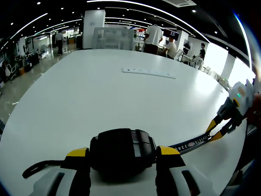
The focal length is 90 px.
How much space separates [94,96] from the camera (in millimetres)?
245

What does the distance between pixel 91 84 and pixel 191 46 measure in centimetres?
512.3

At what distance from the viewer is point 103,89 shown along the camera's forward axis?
0.275 m

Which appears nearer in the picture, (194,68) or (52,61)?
(194,68)

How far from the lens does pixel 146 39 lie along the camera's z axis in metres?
2.667

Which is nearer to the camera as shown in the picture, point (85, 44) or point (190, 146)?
point (190, 146)

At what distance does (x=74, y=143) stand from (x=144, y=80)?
0.324 meters

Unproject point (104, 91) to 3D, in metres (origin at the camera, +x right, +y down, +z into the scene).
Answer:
(-0.077, -0.021, 0.270)

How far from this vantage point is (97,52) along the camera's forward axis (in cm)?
66.2

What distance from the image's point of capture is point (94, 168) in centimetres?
8.0

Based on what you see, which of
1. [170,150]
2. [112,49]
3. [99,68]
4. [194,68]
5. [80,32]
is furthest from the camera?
[80,32]

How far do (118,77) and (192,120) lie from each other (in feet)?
0.996

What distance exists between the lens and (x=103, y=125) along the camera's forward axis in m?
0.181

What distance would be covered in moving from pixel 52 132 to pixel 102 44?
0.988m

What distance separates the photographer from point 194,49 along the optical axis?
4.448 meters

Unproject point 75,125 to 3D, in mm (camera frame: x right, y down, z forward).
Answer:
(-115, 57, 164)

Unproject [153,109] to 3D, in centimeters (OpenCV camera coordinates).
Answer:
(6.3, 3.0, 24.5)

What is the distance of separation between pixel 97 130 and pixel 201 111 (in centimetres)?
36.3

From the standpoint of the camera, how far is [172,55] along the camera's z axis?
3147mm

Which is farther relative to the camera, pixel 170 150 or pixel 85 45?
pixel 85 45

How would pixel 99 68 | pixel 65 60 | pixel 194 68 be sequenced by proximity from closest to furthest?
pixel 99 68
pixel 65 60
pixel 194 68

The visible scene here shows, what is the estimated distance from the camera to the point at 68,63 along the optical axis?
1.397 feet

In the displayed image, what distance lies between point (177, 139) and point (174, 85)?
0.288 meters
